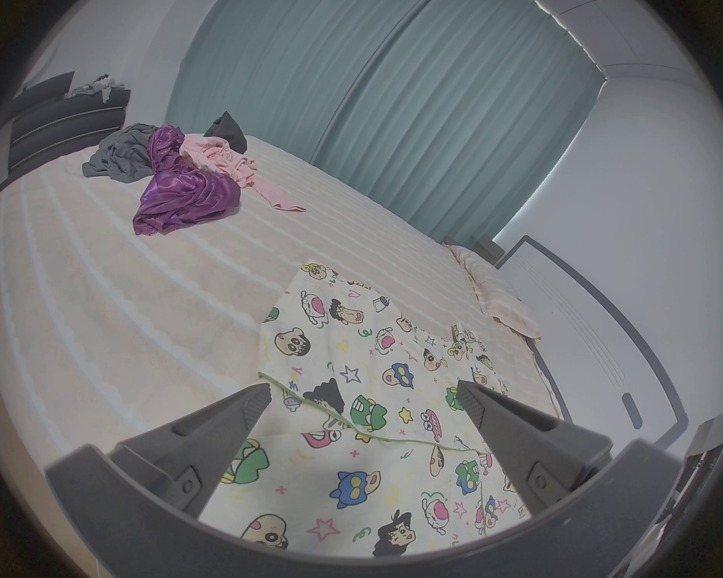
Q1. nearer the camera? the surface at [464, 422] or the surface at [384, 239]
A) the surface at [464, 422]
B) the surface at [384, 239]
A1. A

Q2. Depth to the surface at [295, 204], please.
A) 29.0 centimeters
B) 16.4 centimeters
C) 51.3 centimeters
D) 90.9 centimeters
A2. C

Q3. Could you check which is nearer to the camera, the surface at [512, 219] or the surface at [250, 209]?
A) the surface at [250, 209]
B) the surface at [512, 219]
A3. A

